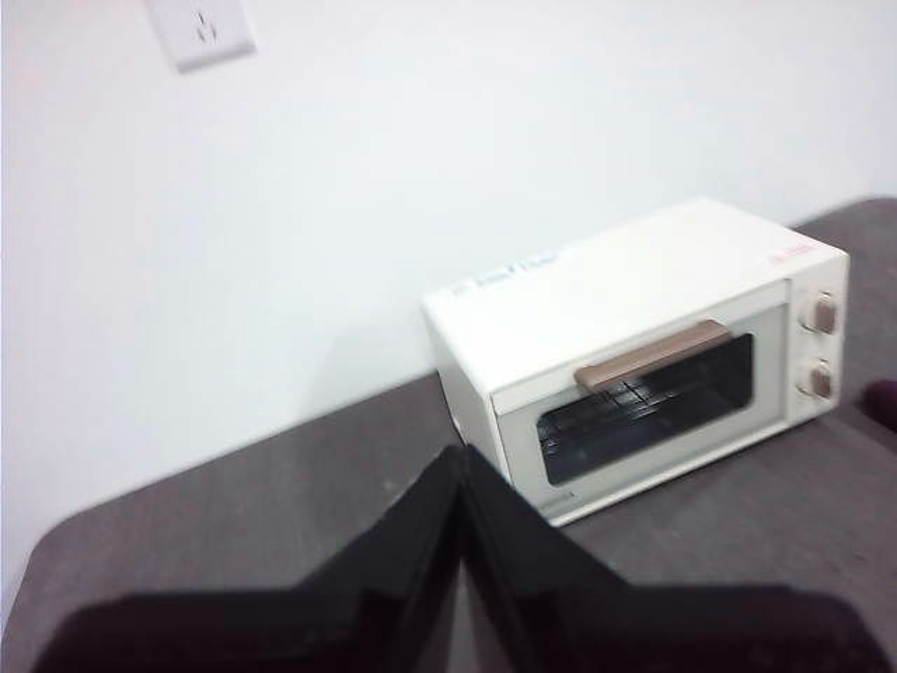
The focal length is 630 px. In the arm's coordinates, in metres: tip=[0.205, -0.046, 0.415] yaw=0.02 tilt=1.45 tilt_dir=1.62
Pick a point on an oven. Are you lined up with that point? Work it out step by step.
Oven: pixel (645, 358)
Spot straight below the gripper: below the picture
Offset right in the picture ≈ 0.110 m
Offset up in the picture ≈ 0.358 m
Picture right, in the arm's axes = (cos(yaw), sin(yaw)) = (cos(0.02), sin(0.02)) = (1.000, 0.020)
Picture up, in the arm's axes = (-sin(yaw), cos(yaw)) = (-0.020, 1.000)
Move = offset right × picture right + offset up × picture up = 0.110 × (1.000, 0.020) + 0.358 × (-0.020, 1.000) = (0.103, 0.360) m
Goal = tip + move = (0.205, -0.046) + (0.103, 0.360) = (0.308, 0.314) m
Distance to move = √(0.103² + 0.360²) = 0.374 m
Lined up (within 0.02 m)? 0.374 ≥ 0.02, so no
